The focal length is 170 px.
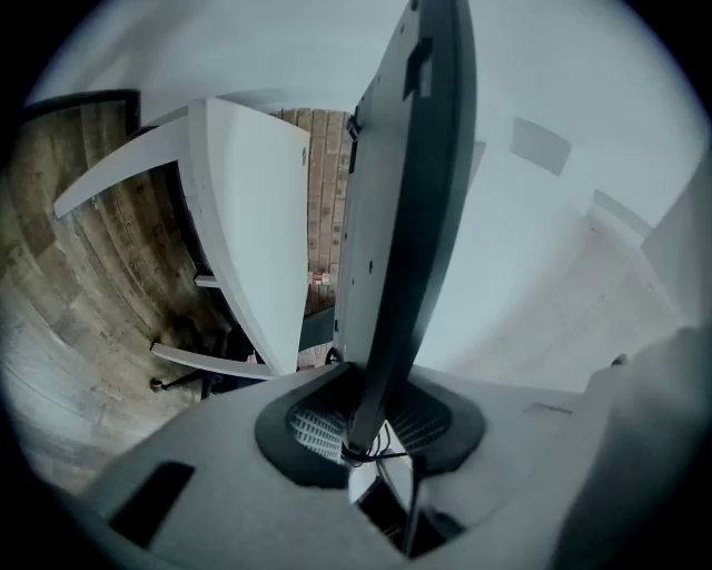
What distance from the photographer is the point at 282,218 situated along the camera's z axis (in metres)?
0.46

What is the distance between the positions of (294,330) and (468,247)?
0.99m

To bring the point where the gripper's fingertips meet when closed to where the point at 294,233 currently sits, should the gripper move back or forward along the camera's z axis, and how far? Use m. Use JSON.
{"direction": "forward", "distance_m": 0.511}

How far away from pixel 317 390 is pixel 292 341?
72.4 centimetres

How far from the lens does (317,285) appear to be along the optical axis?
1155 mm

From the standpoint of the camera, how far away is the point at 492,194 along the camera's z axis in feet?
1.98

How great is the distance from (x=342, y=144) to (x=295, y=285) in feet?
2.21

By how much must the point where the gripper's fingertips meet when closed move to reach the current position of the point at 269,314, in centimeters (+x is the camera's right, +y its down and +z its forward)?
(-26.5, 3.2, 33.6)

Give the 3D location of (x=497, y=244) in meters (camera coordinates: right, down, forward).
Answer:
(0.788, -0.231, 0.782)

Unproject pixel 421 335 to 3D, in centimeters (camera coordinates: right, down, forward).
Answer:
(2.6, 2.1, 6.6)

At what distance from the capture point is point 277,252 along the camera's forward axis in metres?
0.46

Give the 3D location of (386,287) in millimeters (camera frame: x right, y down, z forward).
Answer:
(10, 1, 61)

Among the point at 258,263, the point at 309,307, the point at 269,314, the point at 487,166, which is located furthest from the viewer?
the point at 309,307

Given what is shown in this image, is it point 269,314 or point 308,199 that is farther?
point 308,199

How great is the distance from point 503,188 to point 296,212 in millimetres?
924

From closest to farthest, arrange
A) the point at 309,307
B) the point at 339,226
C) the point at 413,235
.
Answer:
the point at 413,235
the point at 339,226
the point at 309,307

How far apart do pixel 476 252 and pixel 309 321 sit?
107.9 cm

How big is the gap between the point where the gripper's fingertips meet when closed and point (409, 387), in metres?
0.04

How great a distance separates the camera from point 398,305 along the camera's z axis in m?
0.06

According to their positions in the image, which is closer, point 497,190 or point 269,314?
point 269,314

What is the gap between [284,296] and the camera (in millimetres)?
570

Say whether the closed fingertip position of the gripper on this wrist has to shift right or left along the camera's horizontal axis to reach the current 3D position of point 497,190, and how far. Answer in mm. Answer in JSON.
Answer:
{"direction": "right", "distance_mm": 634}

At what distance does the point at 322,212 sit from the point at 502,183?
2.910ft

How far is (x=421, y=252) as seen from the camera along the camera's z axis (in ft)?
0.17

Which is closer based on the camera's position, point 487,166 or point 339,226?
point 487,166

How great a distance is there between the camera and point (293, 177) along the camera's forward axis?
1.604ft

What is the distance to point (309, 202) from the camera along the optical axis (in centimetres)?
77.8
